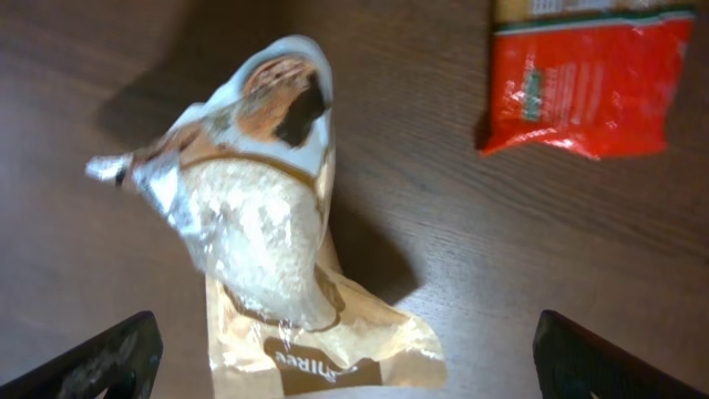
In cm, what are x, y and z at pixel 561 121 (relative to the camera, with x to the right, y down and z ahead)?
(10.2, -3.8, 17.4)

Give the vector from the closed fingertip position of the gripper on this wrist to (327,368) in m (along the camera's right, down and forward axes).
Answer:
(-0.014, 0.064, 0.115)

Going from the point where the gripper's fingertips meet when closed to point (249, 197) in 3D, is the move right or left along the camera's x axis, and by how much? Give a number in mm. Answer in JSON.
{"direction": "left", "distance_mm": 41}

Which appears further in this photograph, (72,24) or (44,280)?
(44,280)

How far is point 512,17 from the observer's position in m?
0.17

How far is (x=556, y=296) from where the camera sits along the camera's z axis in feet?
0.80

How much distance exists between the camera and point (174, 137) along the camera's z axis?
0.16m

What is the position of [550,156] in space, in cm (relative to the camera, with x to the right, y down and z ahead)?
(11.6, -2.5, 20.9)

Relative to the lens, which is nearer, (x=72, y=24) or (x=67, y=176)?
(x=72, y=24)

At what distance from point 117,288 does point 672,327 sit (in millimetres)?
391

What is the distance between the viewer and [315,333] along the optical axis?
0.17 m

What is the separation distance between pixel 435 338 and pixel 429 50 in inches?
6.48

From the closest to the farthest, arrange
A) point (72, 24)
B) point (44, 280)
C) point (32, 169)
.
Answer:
point (72, 24) < point (32, 169) < point (44, 280)

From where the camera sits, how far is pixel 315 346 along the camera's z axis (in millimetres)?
209

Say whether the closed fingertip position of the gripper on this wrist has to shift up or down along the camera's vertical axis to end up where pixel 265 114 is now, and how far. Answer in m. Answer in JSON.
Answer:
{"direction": "up", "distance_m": 0.067}

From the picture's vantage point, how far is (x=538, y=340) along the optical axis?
0.09 meters

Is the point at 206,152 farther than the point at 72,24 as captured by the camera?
No

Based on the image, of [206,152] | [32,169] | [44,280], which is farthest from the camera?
[44,280]

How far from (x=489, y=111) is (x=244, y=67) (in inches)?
5.30

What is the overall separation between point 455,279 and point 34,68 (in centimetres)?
27.9

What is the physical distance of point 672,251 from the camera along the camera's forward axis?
23.0cm

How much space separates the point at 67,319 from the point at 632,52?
0.38 m

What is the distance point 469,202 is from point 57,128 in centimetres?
24.9

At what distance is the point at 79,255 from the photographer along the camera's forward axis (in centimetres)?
24.0

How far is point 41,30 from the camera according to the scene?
19.0 centimetres

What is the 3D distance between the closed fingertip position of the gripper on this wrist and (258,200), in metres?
0.07

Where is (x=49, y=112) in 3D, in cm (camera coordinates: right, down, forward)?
(-17.5, -5.0, 20.5)
